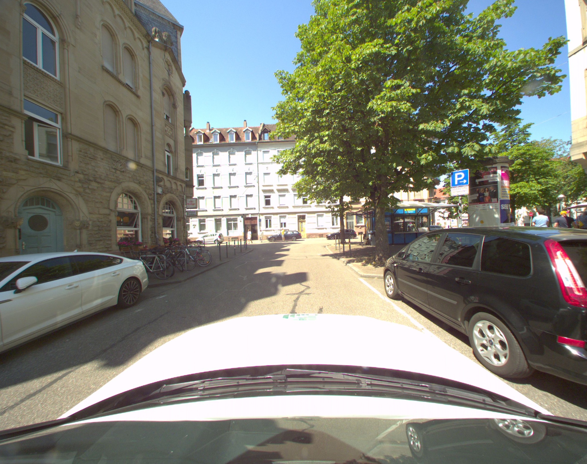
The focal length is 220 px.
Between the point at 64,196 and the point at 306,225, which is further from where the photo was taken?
the point at 306,225

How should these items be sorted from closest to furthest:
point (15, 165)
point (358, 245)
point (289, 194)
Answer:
point (15, 165) < point (358, 245) < point (289, 194)

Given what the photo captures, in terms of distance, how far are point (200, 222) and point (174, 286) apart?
3134cm

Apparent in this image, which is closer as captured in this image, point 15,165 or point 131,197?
point 15,165

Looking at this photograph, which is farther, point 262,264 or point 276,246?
point 276,246

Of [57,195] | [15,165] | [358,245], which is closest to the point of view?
[15,165]

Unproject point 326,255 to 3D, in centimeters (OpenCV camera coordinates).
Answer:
(177, 147, 1331)

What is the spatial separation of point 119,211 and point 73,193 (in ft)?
8.64

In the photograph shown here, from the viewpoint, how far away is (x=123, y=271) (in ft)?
16.2

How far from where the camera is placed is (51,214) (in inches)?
317

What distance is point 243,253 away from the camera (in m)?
16.0

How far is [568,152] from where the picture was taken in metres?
10.1

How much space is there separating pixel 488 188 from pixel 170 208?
1798 centimetres

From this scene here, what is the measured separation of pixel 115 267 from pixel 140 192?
891 centimetres

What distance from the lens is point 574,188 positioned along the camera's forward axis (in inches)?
704

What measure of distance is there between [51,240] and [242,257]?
799cm

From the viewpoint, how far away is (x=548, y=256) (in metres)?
2.04

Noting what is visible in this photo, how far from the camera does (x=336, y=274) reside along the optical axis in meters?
7.60

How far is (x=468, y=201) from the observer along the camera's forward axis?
31.8 ft

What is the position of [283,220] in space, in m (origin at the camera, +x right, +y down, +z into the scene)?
(-2.35, -1.64, 35.52)

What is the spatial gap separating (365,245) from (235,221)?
2445 centimetres

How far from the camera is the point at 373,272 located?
744cm

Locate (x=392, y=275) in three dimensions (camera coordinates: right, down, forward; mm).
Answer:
(2098, 979, 4858)
